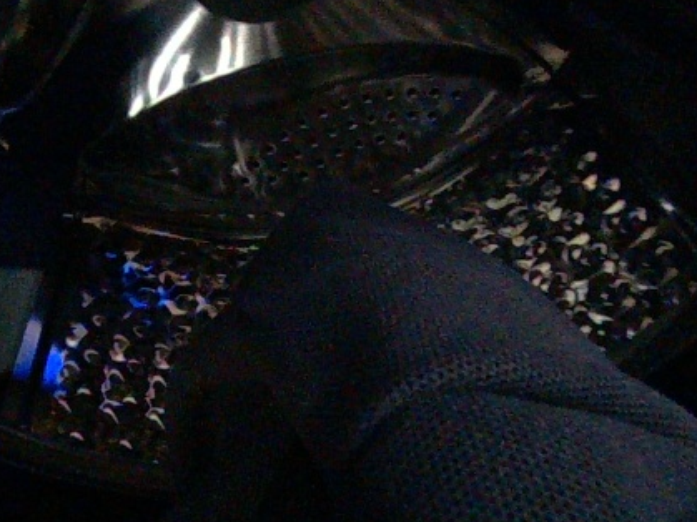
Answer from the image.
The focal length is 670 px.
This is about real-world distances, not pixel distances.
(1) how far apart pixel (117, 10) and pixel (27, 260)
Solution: 18.7cm
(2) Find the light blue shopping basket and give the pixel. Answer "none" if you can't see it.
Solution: none
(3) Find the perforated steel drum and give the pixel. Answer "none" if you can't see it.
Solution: (300, 158)
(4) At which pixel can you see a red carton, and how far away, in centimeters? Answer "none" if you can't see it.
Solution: none
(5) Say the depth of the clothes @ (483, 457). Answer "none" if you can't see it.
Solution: 6.3cm
